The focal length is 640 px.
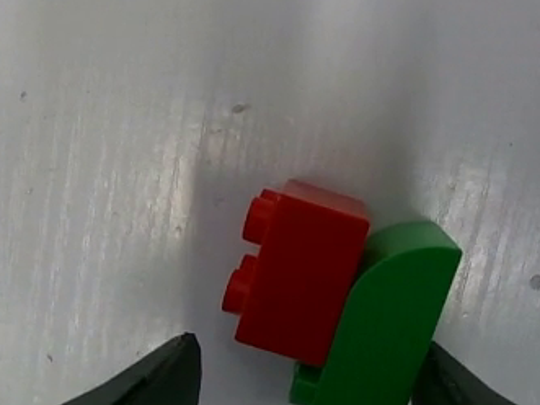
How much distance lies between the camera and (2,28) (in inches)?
6.13

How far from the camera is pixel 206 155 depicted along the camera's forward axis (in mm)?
156

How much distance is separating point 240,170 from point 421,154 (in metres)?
0.04

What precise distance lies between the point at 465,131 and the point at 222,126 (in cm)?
5.7

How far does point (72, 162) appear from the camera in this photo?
159mm

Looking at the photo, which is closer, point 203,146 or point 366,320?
point 366,320

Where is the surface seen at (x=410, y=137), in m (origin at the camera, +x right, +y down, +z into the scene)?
(0.033, -0.015, 0.151)

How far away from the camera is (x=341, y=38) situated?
14.9cm

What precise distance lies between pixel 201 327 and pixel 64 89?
6.5cm

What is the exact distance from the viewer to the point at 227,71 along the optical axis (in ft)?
0.50

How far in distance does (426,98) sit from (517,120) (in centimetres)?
2.2

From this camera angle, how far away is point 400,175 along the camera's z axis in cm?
15.2

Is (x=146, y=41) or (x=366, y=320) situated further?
(x=146, y=41)

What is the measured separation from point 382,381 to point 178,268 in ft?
0.20

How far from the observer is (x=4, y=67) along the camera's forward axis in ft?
0.52

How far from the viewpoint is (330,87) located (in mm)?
151

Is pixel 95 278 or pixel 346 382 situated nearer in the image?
pixel 346 382

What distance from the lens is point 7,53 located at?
0.513 feet

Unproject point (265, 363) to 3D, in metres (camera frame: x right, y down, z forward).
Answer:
(-0.001, 0.041, 0.161)

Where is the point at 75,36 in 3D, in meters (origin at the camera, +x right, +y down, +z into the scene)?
(-0.044, -0.037, 0.155)
